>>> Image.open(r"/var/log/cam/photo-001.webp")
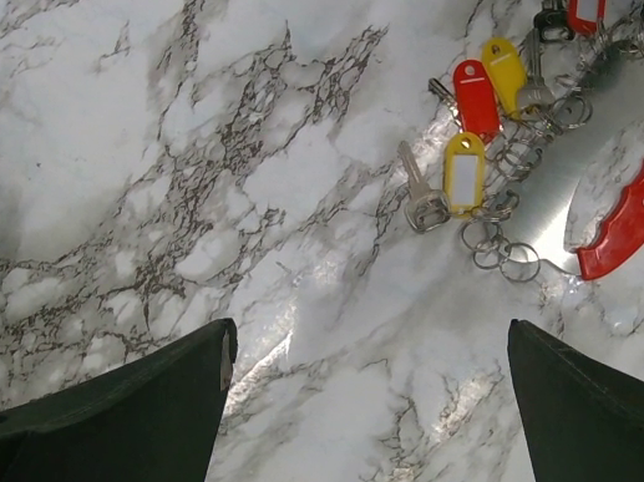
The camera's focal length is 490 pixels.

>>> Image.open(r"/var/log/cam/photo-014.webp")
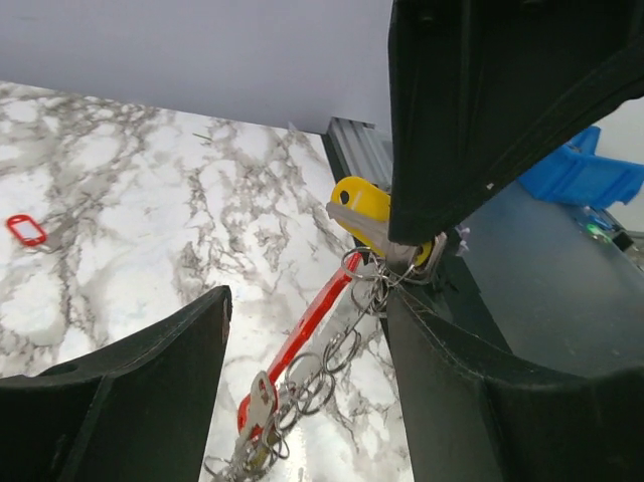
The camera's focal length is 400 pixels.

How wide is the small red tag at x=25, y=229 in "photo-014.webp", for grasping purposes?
In reality, the small red tag at x=25, y=229 in "photo-014.webp" is 0.025m wide.

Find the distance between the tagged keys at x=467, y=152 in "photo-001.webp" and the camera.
The photo places the tagged keys at x=467, y=152 in "photo-001.webp" at a depth of 0.282m.

